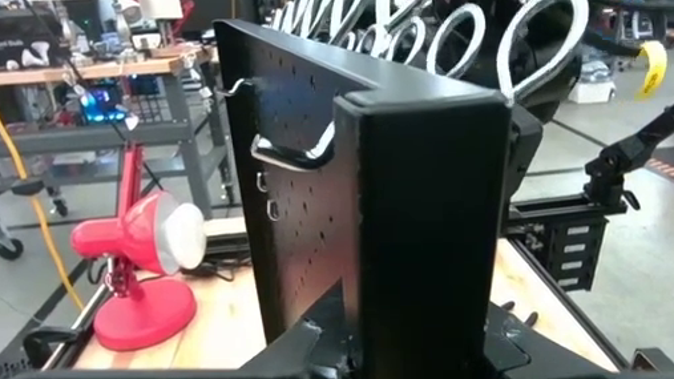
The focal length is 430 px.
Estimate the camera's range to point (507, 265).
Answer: I'd estimate 0.64 metres.
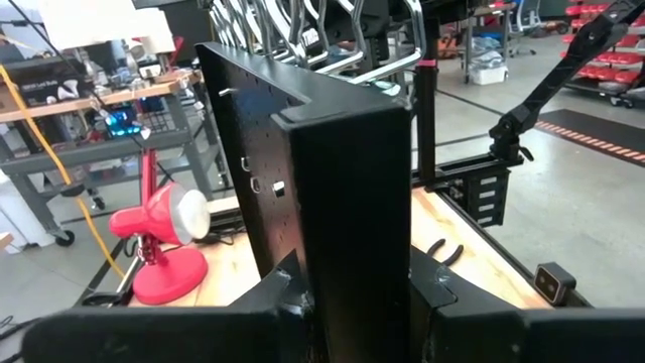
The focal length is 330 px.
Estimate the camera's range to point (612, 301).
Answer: I'd estimate 1.19 metres.
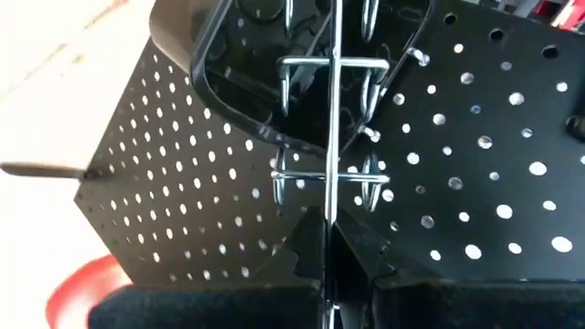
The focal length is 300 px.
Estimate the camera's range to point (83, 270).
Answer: I'd estimate 0.42 metres.
